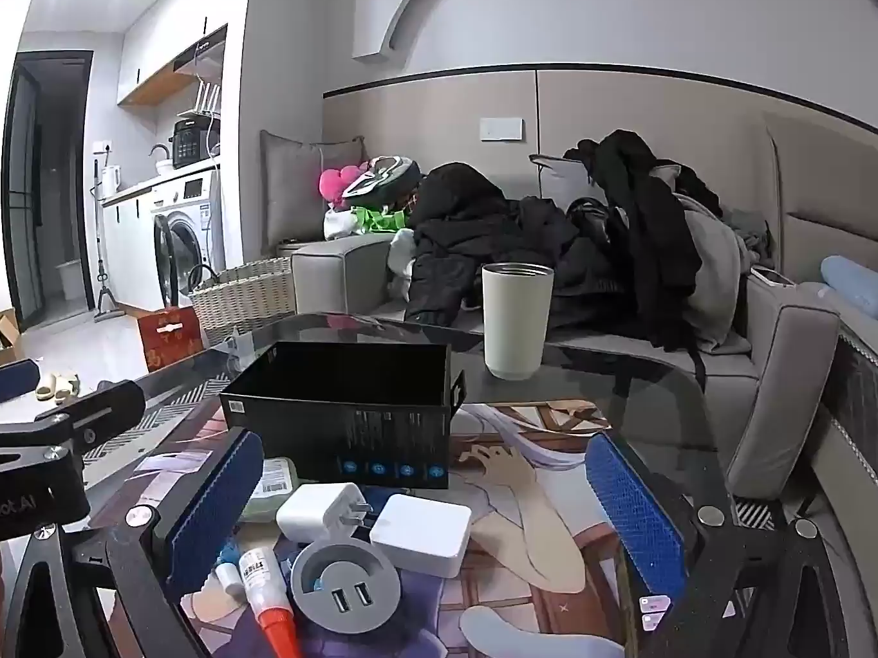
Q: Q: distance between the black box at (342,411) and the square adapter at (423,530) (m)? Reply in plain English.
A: As the crow flies, the black box at (342,411) to the square adapter at (423,530) is 0.099 meters.
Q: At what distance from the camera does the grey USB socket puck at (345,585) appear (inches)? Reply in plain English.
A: Seen from the camera, the grey USB socket puck at (345,585) lies at a depth of 6.7 inches.
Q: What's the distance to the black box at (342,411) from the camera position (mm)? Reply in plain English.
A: The depth of the black box at (342,411) is 268 millimeters.
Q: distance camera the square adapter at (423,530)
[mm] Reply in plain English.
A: The square adapter at (423,530) has a depth from the camera of 216 millimeters.
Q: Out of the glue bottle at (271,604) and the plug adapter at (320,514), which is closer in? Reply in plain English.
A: Of the glue bottle at (271,604) and the plug adapter at (320,514), the lower depth value goes to the glue bottle.
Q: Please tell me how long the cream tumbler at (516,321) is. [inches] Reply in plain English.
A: The estimated length of the cream tumbler at (516,321) is 5.8 inches.
